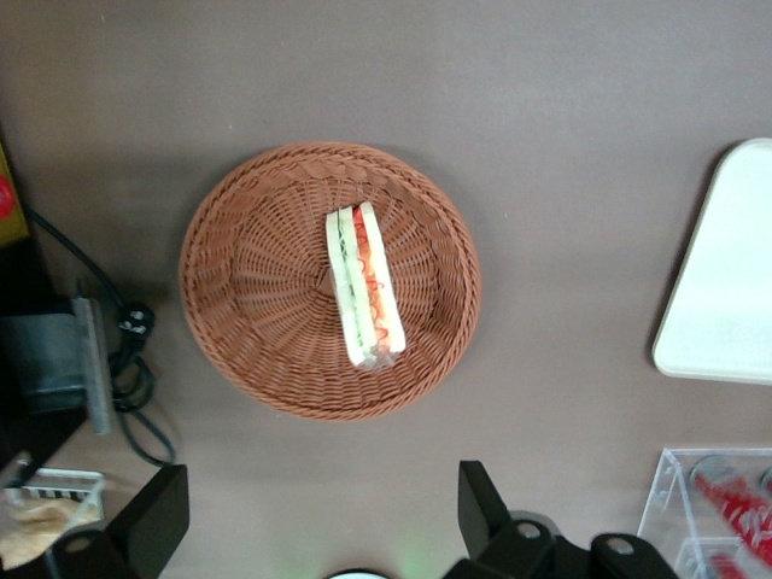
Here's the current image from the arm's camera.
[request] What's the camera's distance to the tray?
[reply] 50.6 cm
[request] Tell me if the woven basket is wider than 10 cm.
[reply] Yes
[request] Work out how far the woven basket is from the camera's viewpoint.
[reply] 49.5 cm
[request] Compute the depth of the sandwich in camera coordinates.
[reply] 41.0 cm
